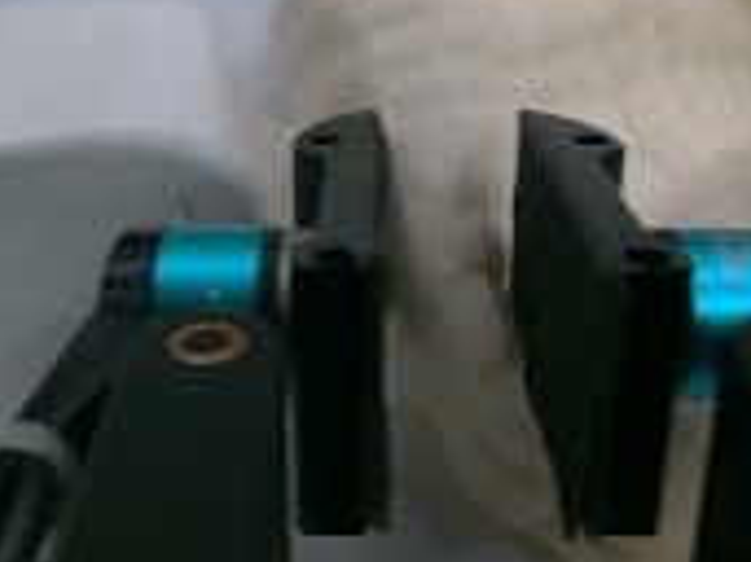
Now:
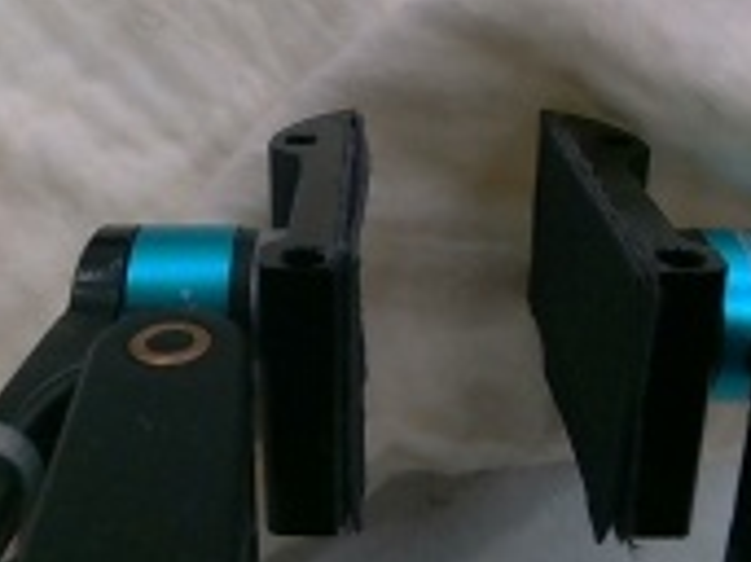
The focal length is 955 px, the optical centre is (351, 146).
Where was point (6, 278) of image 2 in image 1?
[244, 137]
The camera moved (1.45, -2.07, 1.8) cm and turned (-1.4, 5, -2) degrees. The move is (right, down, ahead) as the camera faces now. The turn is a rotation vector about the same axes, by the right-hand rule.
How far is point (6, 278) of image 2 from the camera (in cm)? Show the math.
Match in image 1: (244, 137)
Lens distortion: small
Corrected for the turn = (244, 137) rotated by (1.4, -5, 2) degrees = (159, 108)
Parallax in y = 108 - 278 = -170 px
Pixels from centre = 108 - 146 = -38 px
Depth = (focal length × move down - pixels from centre × move ahead) / parallax = (955 × (-2.07) - (-38) × 1.8) / (-170) = (-1976.85 - (-68.4)) / (-170) = -1908.45 / (-170) = 11.2 cm
